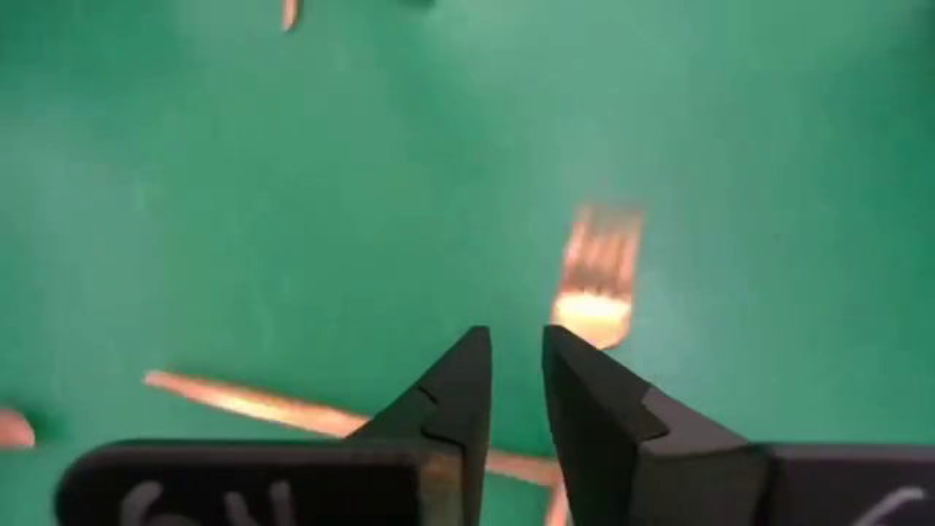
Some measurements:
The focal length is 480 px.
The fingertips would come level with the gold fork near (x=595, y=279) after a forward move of 5.3 cm.
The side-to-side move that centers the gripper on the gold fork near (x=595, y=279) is 3.0 cm to the right.
